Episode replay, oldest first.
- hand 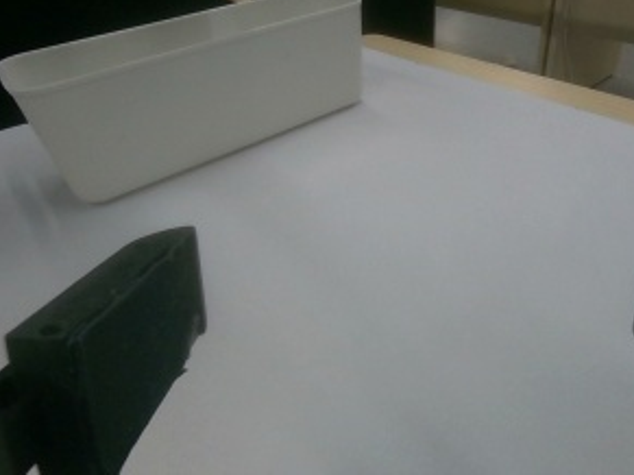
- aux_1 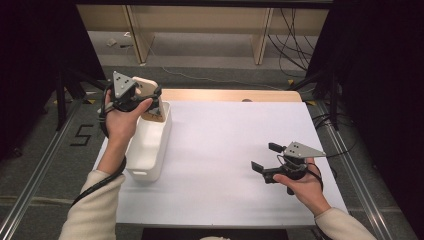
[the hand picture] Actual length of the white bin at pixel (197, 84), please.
around 10.2 inches

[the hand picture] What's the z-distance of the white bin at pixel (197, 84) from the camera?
around 13.8 inches

